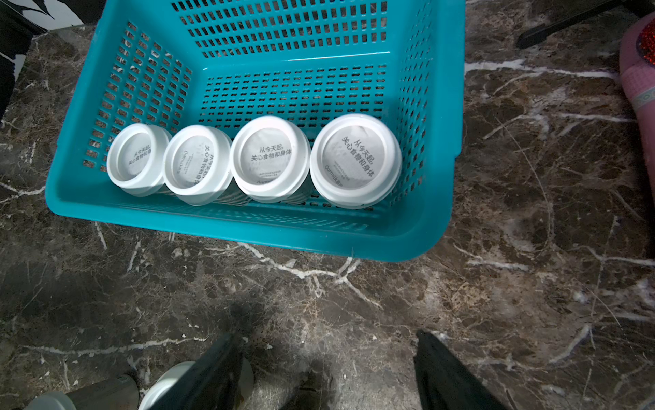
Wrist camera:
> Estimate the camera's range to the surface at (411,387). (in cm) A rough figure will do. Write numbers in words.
twenty-one centimetres
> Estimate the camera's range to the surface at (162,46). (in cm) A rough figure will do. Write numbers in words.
thirty centimetres
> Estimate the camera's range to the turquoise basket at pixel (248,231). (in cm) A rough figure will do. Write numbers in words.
sixteen centimetres
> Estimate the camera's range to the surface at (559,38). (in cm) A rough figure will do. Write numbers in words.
twenty-four centimetres
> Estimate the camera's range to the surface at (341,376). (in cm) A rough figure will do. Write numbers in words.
twenty-two centimetres
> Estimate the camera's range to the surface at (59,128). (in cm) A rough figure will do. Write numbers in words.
forty-one centimetres
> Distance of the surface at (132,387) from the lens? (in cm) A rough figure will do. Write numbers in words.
twenty-seven centimetres
